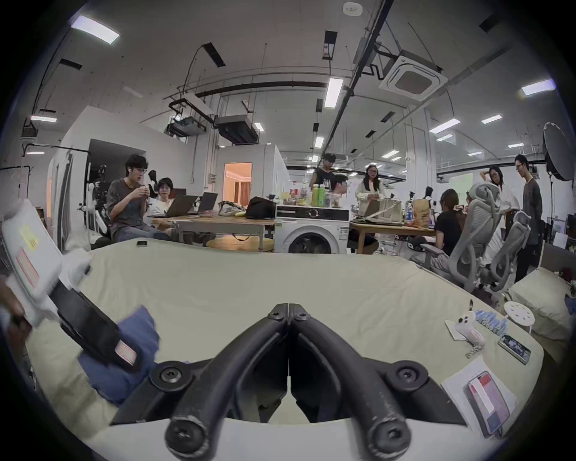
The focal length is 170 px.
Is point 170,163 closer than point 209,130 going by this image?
Yes

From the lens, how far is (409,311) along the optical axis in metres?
0.388

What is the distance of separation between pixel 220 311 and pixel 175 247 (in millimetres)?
766

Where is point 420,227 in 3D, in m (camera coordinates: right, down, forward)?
(1.156, -0.030, 1.202)

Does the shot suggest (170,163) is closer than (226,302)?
No

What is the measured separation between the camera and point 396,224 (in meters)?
1.264

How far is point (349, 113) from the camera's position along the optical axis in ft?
19.516

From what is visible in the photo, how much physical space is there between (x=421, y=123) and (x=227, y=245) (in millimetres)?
7651

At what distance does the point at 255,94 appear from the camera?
4.964m

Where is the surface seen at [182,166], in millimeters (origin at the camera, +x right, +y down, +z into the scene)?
(-3708, -2277, 5000)

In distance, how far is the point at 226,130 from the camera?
4685 millimetres

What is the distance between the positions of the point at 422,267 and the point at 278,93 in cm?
678.7

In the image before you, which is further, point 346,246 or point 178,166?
point 178,166

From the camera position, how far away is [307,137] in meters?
7.542

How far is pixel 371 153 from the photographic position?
24.268 ft

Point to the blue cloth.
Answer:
[137,331]

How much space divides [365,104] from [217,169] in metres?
6.403

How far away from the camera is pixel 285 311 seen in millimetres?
97
